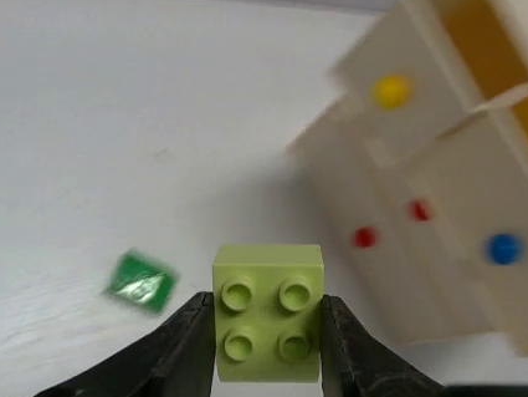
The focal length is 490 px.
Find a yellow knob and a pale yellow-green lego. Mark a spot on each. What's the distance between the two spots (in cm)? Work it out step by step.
Yellow knob: pixel (393, 90), depth ~ 27.6 cm
Pale yellow-green lego: pixel (266, 284), depth ~ 13.8 cm
Offset across the image ~ 12.0 cm
Depth offset = 27.6 - 13.8 = 13.8 cm
Distance = sqrt(offset across the image**2 + depth offset**2) = sqrt(12.0**2 + 13.8**2) = 18.3 cm
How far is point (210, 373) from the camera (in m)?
0.13
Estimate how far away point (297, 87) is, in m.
0.51
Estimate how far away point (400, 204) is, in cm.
40.0
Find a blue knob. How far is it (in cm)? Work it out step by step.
Pixel: (503, 247)
Edge pixels: (505, 233), (505, 264)
Size in pixels = 264 - 233 = 31 px
True size ~ 1.8 cm
Distance = focal length * true size / size in pixels = 490 * 1.8 / 31 = 28.5 cm
